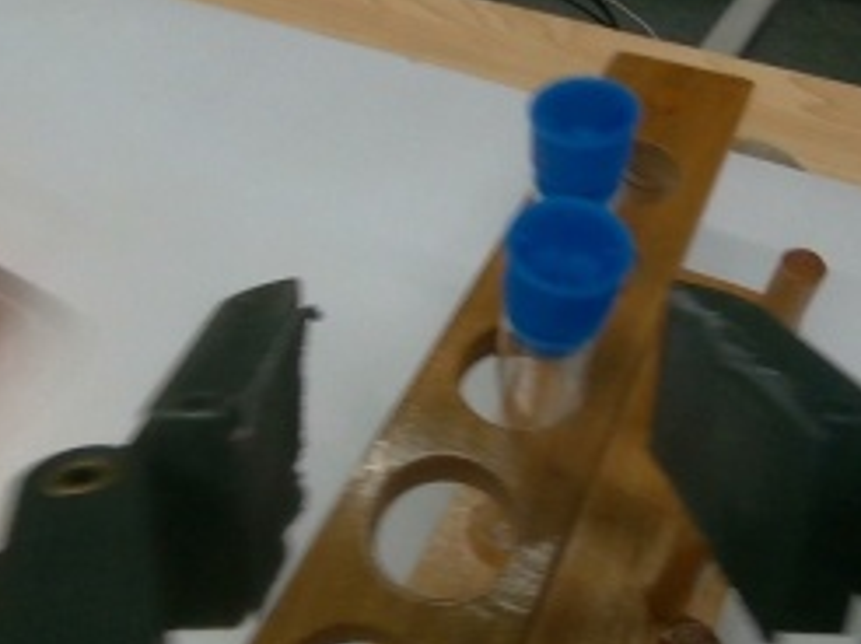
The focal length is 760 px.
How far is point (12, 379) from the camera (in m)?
0.248
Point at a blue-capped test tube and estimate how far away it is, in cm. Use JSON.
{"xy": [568, 246], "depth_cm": 9.8}
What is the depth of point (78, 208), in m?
0.303
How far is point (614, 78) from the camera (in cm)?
18.9
